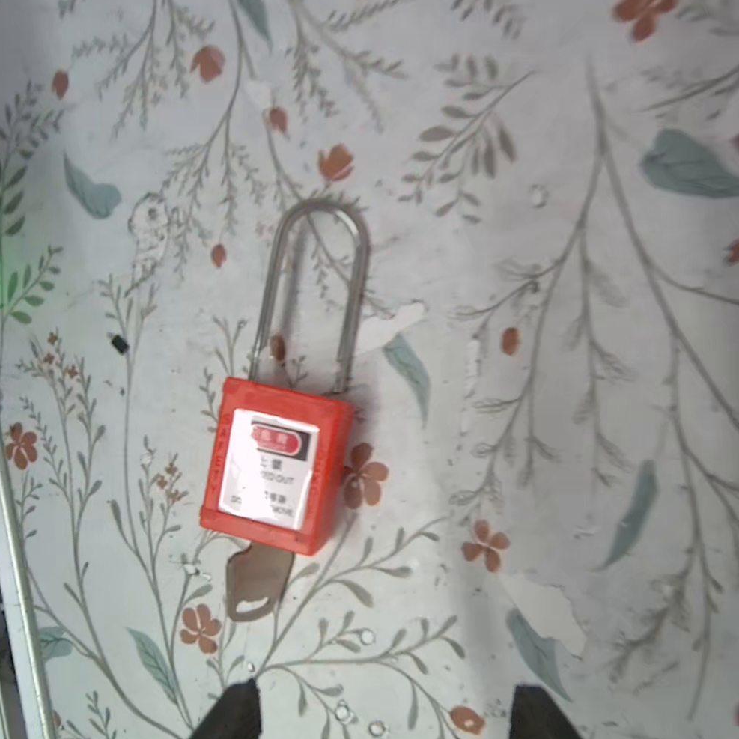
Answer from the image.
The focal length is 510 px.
Q: Would the key at (256, 585) appear on the right or left if this photo were shown unmirrored?
A: left
Q: If the camera pans steadily, which direction, left or right, makes the key at (256, 585) drop out of view soonest?
A: right
